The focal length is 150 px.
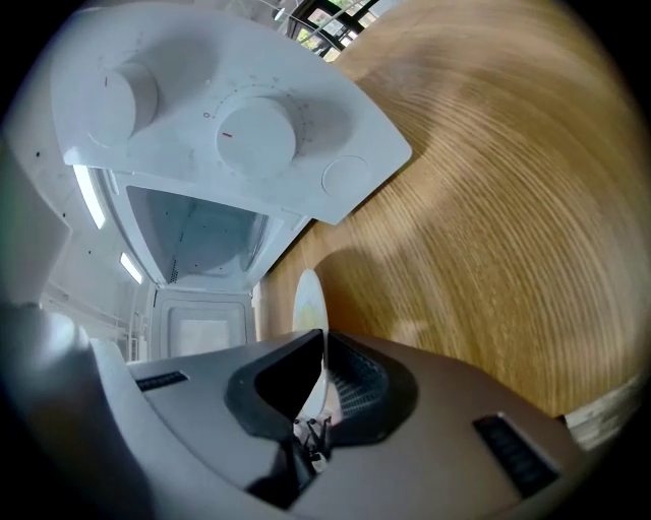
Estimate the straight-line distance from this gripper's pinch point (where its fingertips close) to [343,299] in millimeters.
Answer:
54

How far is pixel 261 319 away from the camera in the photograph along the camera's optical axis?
0.338 meters

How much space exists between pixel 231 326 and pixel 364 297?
33.8 cm

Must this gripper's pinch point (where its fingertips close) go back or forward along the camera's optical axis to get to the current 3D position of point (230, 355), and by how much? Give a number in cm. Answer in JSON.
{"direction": "back", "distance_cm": 4.6}

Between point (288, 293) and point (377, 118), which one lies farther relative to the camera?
point (288, 293)

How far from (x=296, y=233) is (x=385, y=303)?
14.1 centimetres

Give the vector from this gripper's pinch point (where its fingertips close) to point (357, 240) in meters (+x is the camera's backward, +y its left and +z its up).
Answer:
(-0.041, -0.038, 0.070)

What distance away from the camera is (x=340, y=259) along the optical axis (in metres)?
0.163

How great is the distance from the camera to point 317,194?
4.45 inches

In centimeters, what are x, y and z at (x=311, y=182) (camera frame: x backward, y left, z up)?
(-10.2, 1.0, 5.3)

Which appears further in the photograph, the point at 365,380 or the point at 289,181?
the point at 289,181

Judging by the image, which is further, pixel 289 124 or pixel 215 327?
pixel 215 327

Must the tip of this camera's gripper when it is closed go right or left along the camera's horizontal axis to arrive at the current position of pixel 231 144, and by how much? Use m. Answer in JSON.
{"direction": "left", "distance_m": 0.035}

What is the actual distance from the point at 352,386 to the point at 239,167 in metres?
0.134

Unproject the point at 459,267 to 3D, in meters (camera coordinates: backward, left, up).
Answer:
(-0.079, -0.084, -0.006)

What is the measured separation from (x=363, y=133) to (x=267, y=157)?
0.059 m

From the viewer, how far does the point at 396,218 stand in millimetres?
118

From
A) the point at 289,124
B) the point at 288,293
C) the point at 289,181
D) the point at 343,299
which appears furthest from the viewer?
the point at 288,293

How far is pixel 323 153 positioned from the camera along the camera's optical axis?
8.4 centimetres

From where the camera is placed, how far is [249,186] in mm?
93

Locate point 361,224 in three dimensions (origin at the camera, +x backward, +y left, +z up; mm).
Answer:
(-146, -34, 32)

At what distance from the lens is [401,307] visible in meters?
0.106

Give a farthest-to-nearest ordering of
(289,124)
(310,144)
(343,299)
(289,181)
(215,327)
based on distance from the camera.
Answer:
(215,327) > (343,299) > (289,181) > (310,144) > (289,124)

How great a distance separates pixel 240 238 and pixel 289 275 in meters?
0.263

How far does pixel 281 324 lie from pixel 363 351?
220mm

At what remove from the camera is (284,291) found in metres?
0.260

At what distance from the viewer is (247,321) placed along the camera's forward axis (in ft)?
1.107
